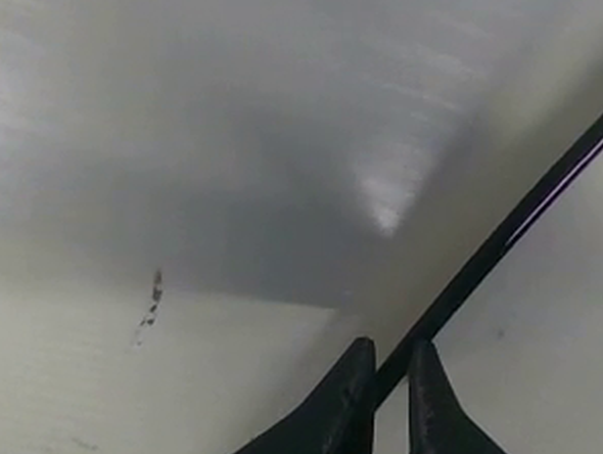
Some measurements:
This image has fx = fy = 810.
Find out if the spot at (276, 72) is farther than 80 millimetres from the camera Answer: yes
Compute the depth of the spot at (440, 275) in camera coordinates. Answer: 15.5 centimetres
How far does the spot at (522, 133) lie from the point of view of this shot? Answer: 14.3 centimetres
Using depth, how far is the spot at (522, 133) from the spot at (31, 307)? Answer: 9.2 centimetres
